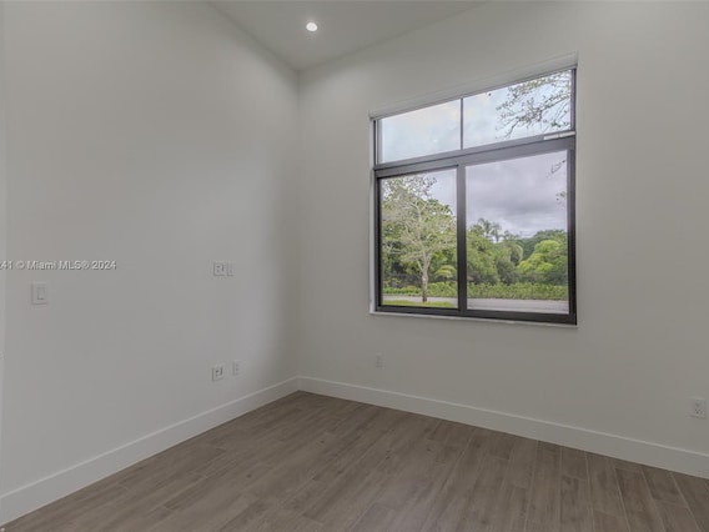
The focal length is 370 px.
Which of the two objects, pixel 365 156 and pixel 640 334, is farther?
pixel 365 156

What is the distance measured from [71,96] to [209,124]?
3.06 ft

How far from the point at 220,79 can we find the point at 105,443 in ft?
8.87

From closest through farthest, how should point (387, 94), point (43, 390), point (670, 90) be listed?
1. point (43, 390)
2. point (670, 90)
3. point (387, 94)

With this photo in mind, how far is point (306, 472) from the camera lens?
86.9 inches

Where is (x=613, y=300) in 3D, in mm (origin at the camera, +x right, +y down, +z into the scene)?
(1709, 226, 2402)

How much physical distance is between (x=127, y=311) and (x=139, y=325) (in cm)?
12

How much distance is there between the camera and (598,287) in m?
2.45

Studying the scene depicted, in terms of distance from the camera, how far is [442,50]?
120 inches

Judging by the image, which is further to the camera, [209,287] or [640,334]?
[209,287]

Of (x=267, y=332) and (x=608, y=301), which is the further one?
(x=267, y=332)

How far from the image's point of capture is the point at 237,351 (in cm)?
308

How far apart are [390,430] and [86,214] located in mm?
2477

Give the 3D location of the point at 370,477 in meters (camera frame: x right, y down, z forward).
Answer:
(0.09, 1.25, 2.15)

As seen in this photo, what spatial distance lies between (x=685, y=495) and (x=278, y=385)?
293 cm

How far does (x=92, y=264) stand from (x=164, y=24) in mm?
1721

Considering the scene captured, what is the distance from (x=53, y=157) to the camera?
1.96 m

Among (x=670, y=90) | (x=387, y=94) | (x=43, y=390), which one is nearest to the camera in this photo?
(x=43, y=390)

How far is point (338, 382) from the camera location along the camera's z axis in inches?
138

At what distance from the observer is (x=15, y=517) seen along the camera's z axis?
5.82 ft

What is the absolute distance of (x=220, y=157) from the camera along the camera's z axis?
2941 mm

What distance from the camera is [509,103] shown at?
2.90m

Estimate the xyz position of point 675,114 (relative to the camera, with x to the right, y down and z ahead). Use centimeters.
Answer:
(197, -93, 224)
